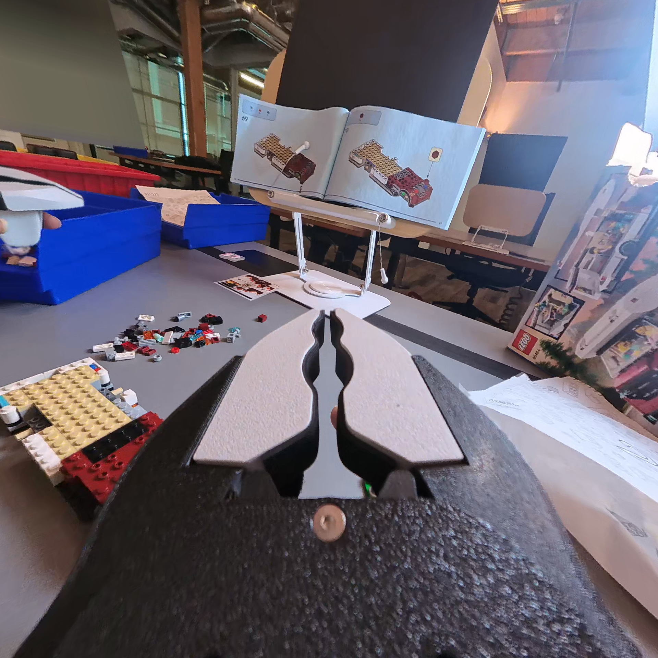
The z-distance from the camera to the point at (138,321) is thirty-four centimetres.
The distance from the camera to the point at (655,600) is sixteen centimetres.
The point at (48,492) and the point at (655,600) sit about thirty-six centimetres from each other.
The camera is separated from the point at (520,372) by thirty-six centimetres.
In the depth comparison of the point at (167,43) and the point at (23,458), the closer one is the point at (23,458).
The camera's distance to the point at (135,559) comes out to five centimetres.
